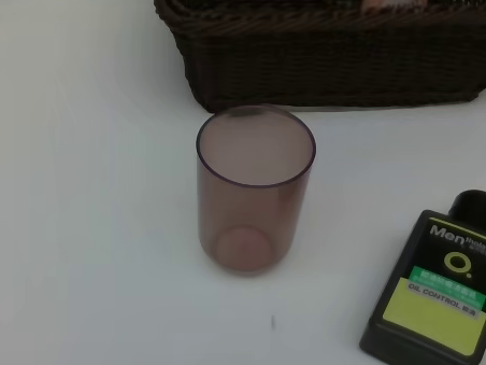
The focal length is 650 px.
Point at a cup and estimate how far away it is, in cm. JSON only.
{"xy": [254, 186], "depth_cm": 36.4}
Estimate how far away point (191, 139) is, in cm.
53.7
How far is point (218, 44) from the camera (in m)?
0.482
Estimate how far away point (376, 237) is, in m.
0.472
